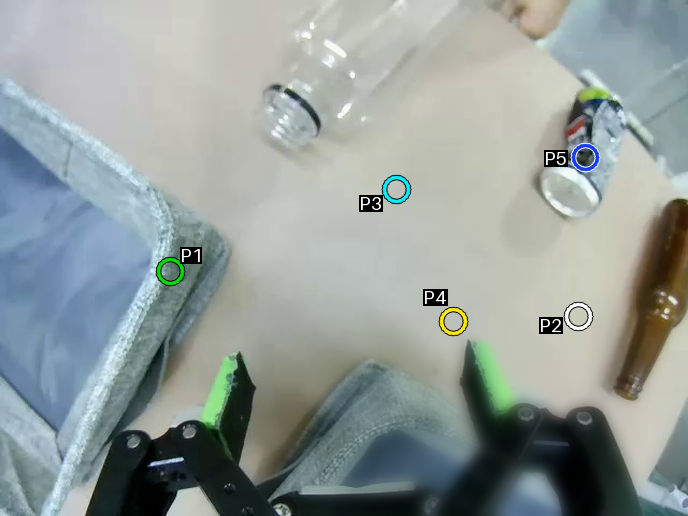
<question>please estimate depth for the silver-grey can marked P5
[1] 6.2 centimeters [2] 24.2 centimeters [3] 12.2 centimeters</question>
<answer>2</answer>
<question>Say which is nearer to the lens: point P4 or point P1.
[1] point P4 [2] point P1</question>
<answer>2</answer>
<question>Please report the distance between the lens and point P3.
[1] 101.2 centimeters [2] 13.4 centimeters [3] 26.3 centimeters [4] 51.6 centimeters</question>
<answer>3</answer>
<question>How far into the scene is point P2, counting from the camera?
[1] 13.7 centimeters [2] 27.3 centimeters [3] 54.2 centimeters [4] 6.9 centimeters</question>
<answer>2</answer>
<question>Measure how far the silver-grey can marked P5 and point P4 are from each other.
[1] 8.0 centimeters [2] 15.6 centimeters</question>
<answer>2</answer>
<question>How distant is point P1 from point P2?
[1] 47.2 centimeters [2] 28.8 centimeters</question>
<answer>2</answer>
